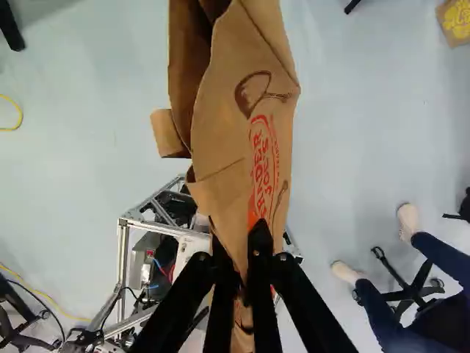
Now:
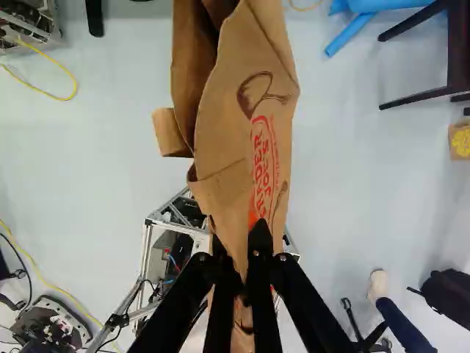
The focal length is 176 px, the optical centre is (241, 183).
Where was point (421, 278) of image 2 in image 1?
[457, 200]
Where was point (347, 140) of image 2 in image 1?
[322, 64]
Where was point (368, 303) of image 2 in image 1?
[403, 245]
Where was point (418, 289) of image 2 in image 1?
[457, 213]
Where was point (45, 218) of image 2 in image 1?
[44, 254]
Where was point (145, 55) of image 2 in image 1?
[70, 49]
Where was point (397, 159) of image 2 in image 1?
[388, 67]
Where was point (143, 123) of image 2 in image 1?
[95, 124]
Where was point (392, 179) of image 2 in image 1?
[390, 94]
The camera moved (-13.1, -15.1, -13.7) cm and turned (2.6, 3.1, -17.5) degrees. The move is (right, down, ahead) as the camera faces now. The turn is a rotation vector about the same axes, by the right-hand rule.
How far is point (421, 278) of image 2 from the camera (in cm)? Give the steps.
Match in image 1: (457, 200)
Lens distortion: too large to triangulate
Depth by eye ~ 126.8 cm
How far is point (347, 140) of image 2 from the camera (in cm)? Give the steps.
Match in image 1: (322, 64)
Lens distortion: small
Without the rotation = (322, 64) rotated by (-2.6, -3.1, 17.5) degrees = (338, 105)
Shift in y = 105 - 140 = -35 px
Pixels from centre = 105 - 183 = -78 px
Depth = (focal length * move down - pixels from centre * move ahead) / shift = (176 * (-15.1) - (-78) * (-13.7)) / (-35) = (-2657.6 - 1068.6) / (-35) = -3726.2 / (-35) = 106.5 cm
